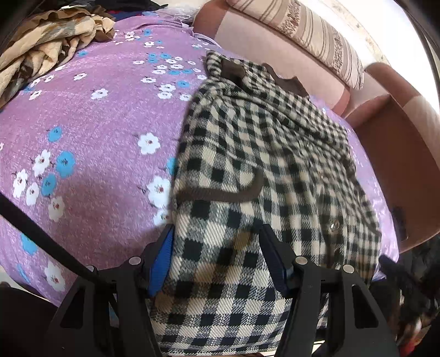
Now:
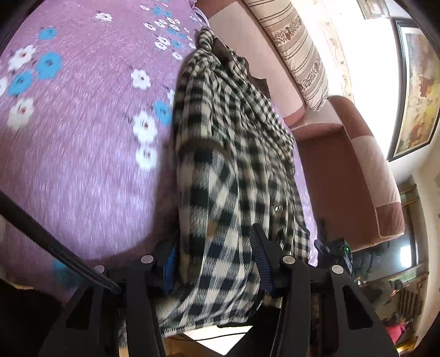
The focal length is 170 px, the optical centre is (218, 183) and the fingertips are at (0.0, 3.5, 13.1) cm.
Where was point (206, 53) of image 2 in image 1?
[215, 80]
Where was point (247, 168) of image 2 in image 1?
[288, 192]
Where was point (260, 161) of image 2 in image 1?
[302, 180]
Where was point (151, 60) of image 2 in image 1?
[157, 117]
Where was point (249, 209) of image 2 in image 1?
[293, 239]
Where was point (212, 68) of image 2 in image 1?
[227, 93]
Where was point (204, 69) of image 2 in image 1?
[212, 101]
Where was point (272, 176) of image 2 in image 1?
[324, 188]
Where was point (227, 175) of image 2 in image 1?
[239, 220]
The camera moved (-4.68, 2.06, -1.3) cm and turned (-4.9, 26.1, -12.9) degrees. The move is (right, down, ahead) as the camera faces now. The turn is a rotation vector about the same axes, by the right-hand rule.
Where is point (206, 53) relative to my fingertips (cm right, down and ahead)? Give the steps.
Match in image 1: (215, 80)
Lens distortion: too large to triangulate
Estimated depth ~ 21.8 cm
Right of the camera ~ -1.9 cm
Down from the camera ~ -21.4 cm
Offset = (right, down, depth) - fingertips = (-1.9, -21.4, 21.8) - (0.0, 3.5, 13.1) = (-1.9, -24.9, 8.7) cm
Between the fingers? no
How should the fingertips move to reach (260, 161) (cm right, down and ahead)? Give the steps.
Match in image 1: (302, 180)
Lens distortion: too large to triangulate
Estimated depth ~ 22.3 cm
Right of the camera = (x - centre x) * depth / focal length = (260 - 218) * 22.3 / 170 = 5.5 cm
Down from the camera = (y - centre y) * depth / focal length = (161 - 183) * 22.3 / 170 = -2.9 cm
Offset = (right, down, depth) - fingertips = (5.5, -2.9, 22.3) - (0.0, 3.5, 13.1) = (5.5, -6.4, 9.2) cm
Between the fingers? no
